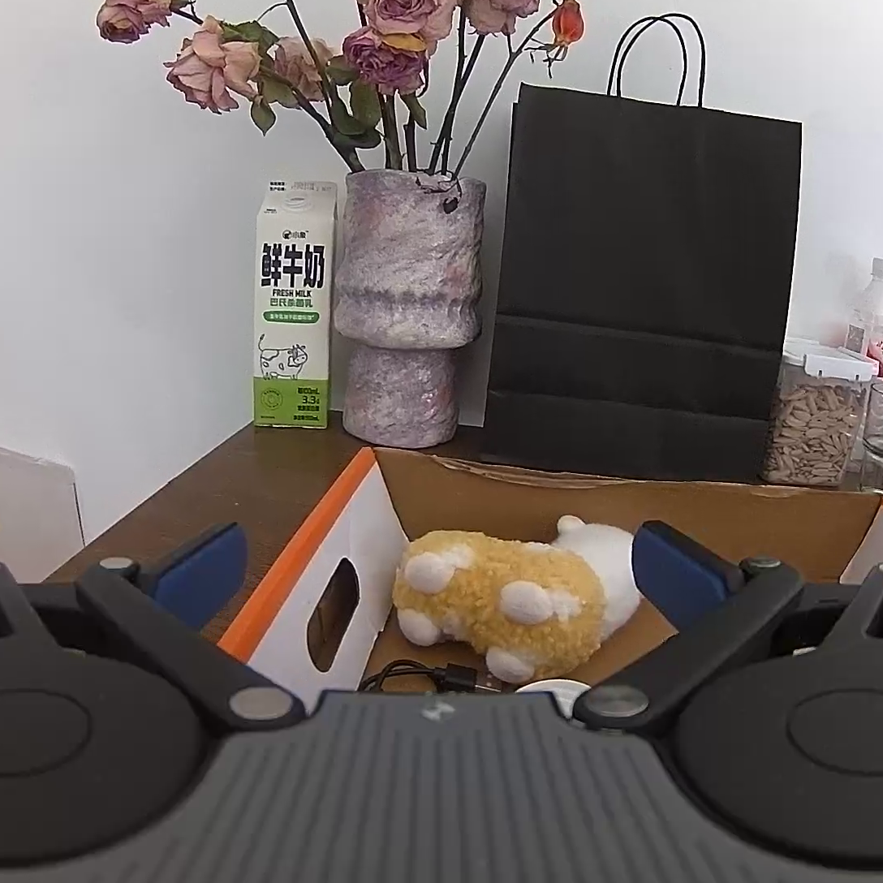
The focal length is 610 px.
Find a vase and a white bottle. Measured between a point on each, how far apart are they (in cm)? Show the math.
Vase: at (407, 286), depth ≈ 49.5 cm
White bottle: at (876, 333), depth ≈ 50.6 cm
Gap in the image plane ≈ 47.6 cm
Depth gap = 50.6 - 49.5 = 1.1 cm
Straight-line distance = √(gap in the image plane² + depth gap²) = √(47.6² + 1.1²) = 47.6 cm
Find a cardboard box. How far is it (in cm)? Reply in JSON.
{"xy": [294, 634], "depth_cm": 20.1}
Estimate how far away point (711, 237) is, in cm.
46.2
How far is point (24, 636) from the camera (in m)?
0.062
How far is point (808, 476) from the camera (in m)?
0.496
